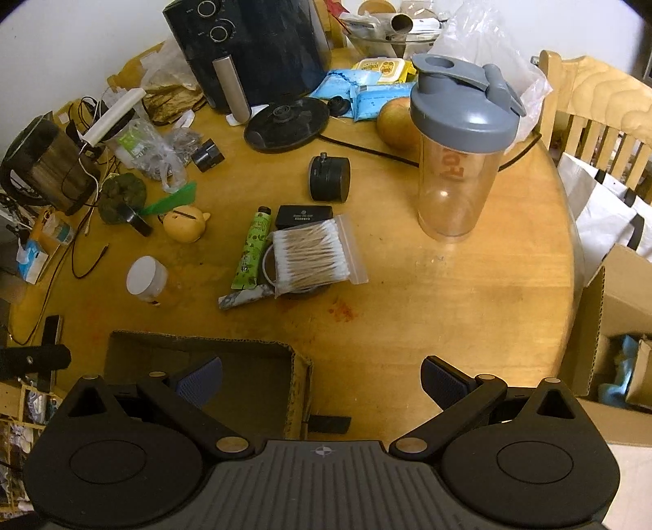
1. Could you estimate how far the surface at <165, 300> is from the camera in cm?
Roughly 36.7 centimeters.
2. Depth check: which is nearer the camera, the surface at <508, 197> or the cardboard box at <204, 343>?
The cardboard box at <204, 343> is nearer.
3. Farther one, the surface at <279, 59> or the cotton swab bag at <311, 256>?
It's the surface at <279, 59>.
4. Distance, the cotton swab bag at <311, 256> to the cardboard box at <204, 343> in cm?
Close to 14.2 centimeters.
